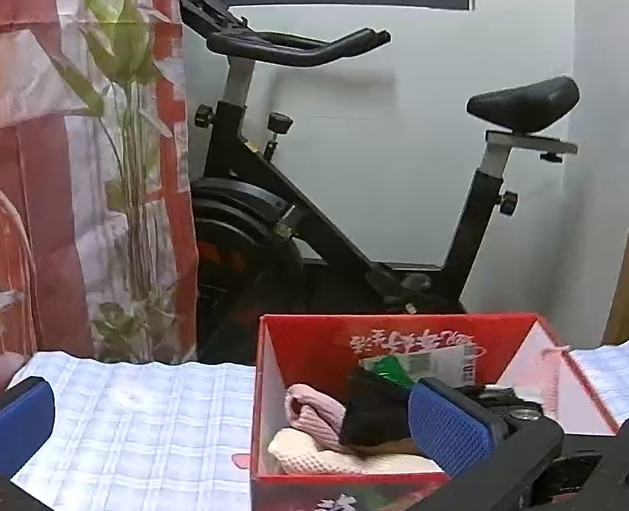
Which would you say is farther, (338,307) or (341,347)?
(338,307)

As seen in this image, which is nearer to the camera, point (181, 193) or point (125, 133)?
point (125, 133)

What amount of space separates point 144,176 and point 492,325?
0.672 meters

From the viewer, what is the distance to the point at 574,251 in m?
1.268

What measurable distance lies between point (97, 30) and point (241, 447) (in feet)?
2.117

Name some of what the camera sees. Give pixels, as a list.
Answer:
- red box (396, 506)

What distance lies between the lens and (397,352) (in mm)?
577

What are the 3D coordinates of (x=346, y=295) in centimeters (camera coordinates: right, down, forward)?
(7.6, 9.4, 130.5)

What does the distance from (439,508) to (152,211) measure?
99.8 cm

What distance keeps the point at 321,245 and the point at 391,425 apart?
0.861 meters

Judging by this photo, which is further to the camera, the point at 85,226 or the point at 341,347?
the point at 85,226

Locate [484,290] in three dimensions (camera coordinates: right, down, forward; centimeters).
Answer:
(48.7, 9.7, 151.8)

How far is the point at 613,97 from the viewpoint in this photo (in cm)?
101.7

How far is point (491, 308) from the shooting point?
5.022 feet

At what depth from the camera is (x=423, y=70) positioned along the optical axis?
4.421 feet

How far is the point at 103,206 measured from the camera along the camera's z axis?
84.8cm

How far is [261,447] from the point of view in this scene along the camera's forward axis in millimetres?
397

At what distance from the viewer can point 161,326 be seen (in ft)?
3.541
